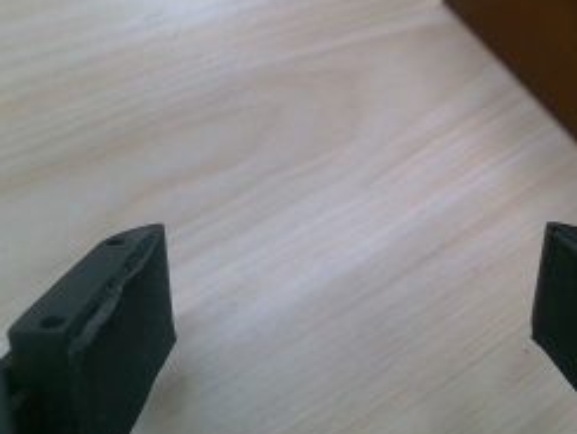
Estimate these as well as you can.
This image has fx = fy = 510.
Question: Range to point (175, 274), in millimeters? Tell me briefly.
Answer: About 128mm from the camera.

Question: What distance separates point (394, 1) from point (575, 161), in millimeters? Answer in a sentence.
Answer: It comes to 84mm.

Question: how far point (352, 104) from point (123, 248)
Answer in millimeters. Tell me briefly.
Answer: Around 95mm.

